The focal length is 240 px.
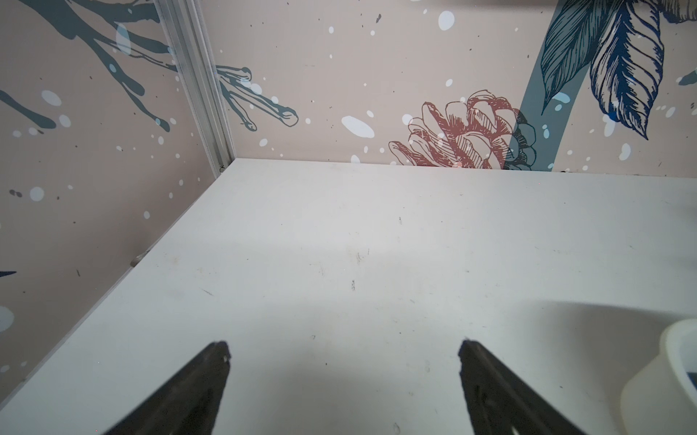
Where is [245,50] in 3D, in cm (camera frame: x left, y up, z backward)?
(16.4, 25.2, -40.5)

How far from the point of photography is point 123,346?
0.667 feet

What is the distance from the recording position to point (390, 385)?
180 mm

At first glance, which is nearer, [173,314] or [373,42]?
[173,314]

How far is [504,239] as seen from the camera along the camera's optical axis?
296mm

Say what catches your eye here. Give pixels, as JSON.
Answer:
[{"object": "storage box", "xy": [671, 371]}]

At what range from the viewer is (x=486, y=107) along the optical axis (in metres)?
0.43

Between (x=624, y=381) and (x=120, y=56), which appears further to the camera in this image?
(x=120, y=56)

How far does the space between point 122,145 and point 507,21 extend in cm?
56.3

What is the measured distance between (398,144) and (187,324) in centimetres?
41.0

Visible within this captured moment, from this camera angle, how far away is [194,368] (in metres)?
0.08

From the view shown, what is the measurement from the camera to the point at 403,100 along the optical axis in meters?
0.43

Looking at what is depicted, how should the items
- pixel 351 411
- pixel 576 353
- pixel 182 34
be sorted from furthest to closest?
1. pixel 182 34
2. pixel 576 353
3. pixel 351 411

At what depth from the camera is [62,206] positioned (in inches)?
9.83

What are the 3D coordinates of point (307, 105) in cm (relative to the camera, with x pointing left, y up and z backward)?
(6.7, 18.2, -44.2)

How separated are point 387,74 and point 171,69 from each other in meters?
0.34

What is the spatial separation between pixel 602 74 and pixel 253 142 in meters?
0.61

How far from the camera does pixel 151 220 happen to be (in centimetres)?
35.0
